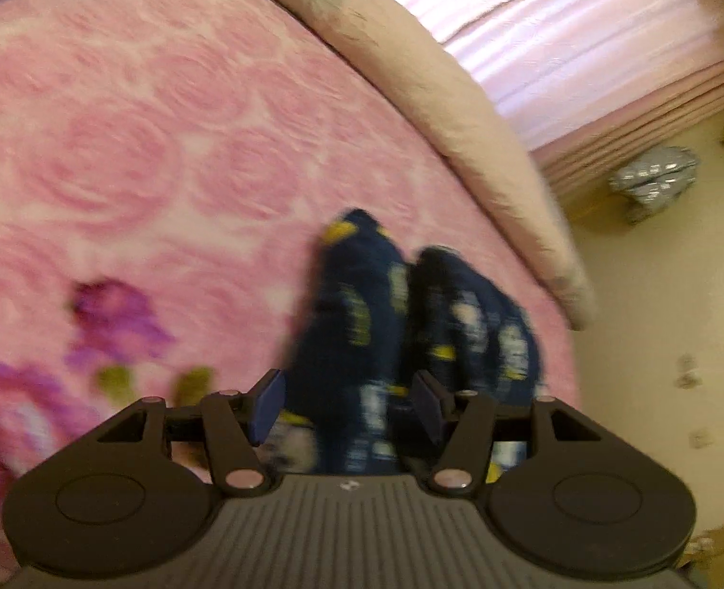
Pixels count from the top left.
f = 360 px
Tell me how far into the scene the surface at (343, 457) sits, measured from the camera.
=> 185 millimetres
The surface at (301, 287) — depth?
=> 269 millimetres
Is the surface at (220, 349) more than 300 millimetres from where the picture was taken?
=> no
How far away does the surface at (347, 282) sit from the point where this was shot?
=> 243 millimetres
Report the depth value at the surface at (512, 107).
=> 1606 millimetres
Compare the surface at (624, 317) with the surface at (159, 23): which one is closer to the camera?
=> the surface at (159, 23)
